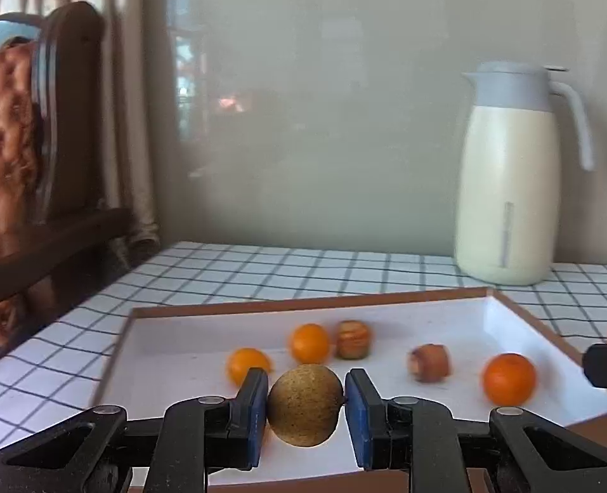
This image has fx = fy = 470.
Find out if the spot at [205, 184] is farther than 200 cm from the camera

no

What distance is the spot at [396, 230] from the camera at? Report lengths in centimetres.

72.2 cm

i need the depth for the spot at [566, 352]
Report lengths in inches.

12.5 in

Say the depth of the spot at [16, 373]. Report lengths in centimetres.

36.3 cm

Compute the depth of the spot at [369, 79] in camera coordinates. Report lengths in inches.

26.6 in

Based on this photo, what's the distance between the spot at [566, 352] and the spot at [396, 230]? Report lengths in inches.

16.6 in

